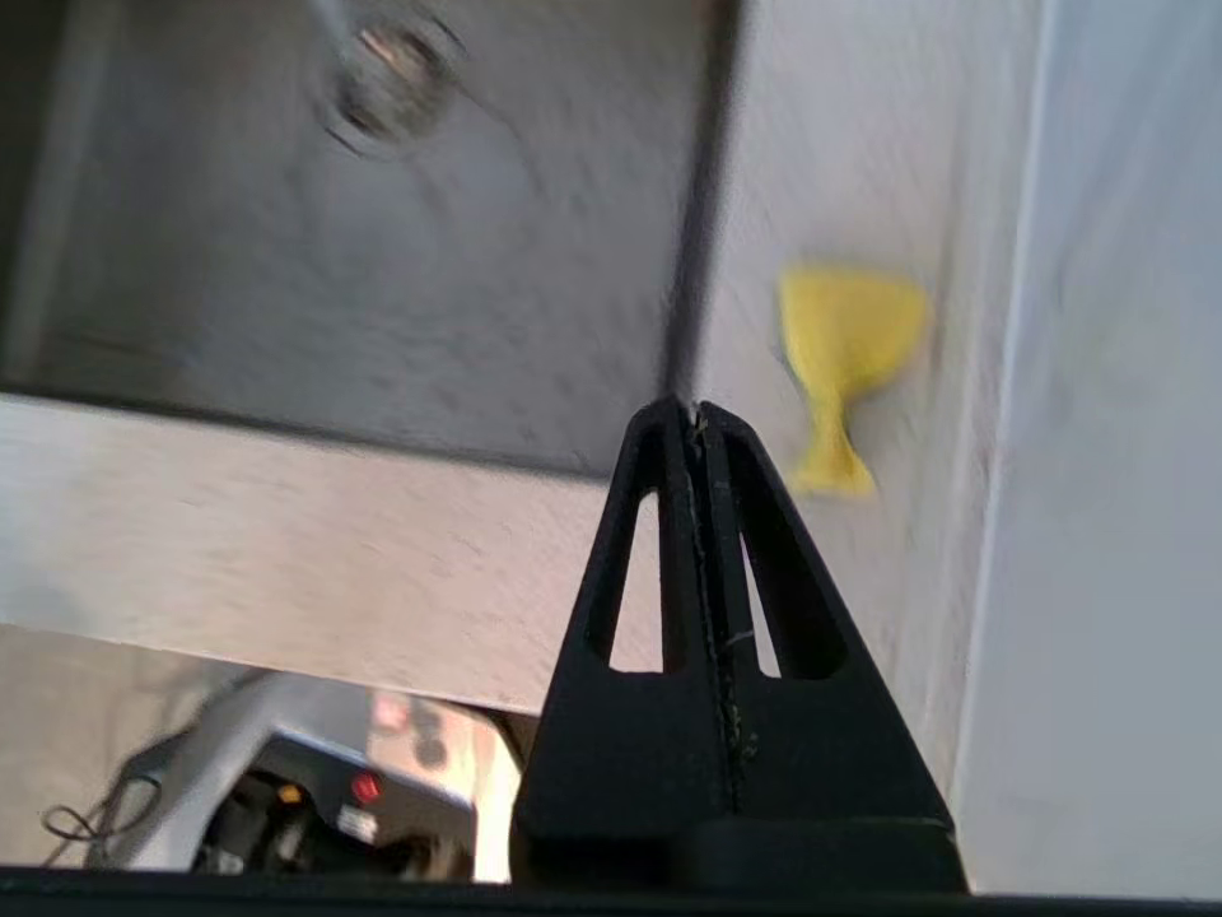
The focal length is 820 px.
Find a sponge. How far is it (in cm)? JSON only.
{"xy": [845, 344], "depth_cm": 35.3}
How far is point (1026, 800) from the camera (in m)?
0.297
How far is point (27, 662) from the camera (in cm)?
132.7
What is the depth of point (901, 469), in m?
0.359
